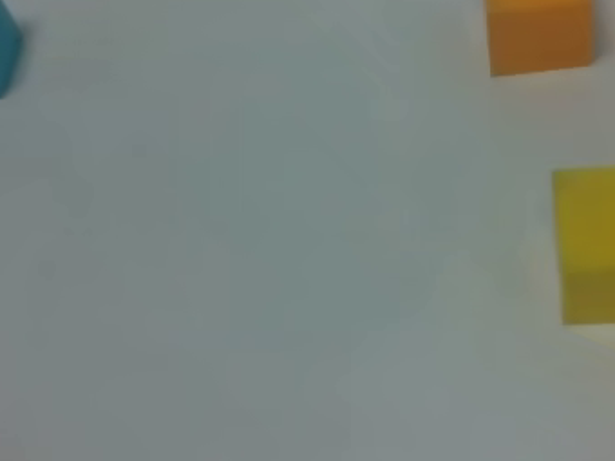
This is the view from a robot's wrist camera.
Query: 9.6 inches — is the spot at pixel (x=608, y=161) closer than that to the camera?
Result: No.
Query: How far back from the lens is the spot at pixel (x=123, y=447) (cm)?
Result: Approximately 39.2 centimetres.
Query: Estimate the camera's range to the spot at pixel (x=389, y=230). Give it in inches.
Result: Approximately 16.7 inches.
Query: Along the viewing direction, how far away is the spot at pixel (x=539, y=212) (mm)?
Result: Approximately 415 millimetres.
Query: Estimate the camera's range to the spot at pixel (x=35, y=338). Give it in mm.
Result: Approximately 426 millimetres.
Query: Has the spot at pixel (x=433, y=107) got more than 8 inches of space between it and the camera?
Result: Yes.
